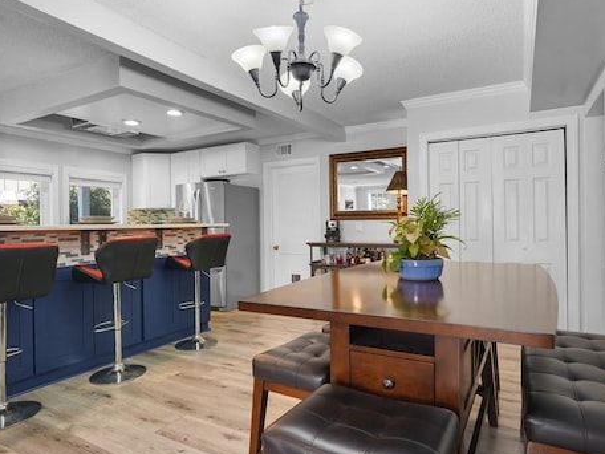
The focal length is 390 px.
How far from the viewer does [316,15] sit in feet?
7.48

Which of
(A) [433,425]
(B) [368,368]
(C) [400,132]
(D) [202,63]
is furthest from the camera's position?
(C) [400,132]

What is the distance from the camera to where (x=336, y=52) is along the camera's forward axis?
194 cm

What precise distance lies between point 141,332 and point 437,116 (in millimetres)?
3463

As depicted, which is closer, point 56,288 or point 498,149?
point 56,288

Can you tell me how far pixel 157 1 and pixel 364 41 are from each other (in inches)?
51.5

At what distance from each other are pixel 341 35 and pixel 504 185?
96.1 inches

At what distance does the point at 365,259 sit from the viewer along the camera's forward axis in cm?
462

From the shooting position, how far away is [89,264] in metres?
3.17

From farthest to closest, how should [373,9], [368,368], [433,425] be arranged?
[373,9] > [368,368] > [433,425]

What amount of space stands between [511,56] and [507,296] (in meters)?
2.27

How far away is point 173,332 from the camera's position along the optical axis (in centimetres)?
383

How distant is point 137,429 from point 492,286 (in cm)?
201

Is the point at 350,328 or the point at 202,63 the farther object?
the point at 202,63

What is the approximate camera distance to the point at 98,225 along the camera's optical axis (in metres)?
3.26

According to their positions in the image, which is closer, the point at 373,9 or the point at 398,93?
the point at 373,9

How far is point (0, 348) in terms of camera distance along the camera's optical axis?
2351mm

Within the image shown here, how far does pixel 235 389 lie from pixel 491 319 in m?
2.07

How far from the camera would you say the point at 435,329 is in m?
1.01

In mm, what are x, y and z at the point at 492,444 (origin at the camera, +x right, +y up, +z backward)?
(954, -1083, -1886)

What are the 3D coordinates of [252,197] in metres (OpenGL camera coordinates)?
(-0.71, 0.44, -5.67)

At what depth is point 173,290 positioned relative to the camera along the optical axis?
151 inches

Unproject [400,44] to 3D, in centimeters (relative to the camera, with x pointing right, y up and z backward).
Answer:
(68, 127, -264)
